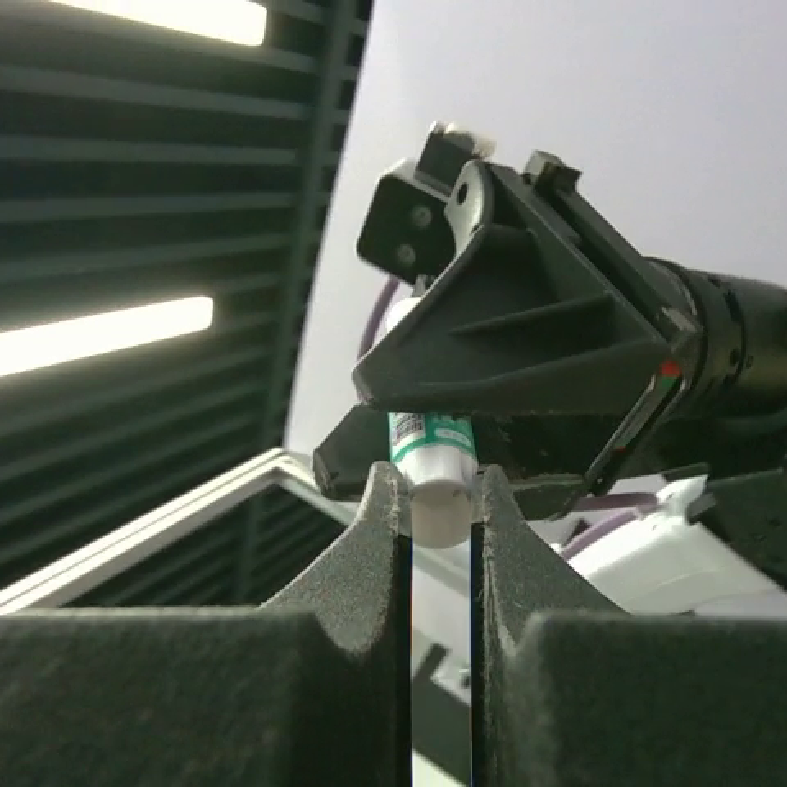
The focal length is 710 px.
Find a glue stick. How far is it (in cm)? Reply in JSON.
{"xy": [432, 438], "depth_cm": 15.5}
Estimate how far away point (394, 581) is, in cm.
9.3
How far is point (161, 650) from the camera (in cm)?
3.3
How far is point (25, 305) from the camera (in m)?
2.375
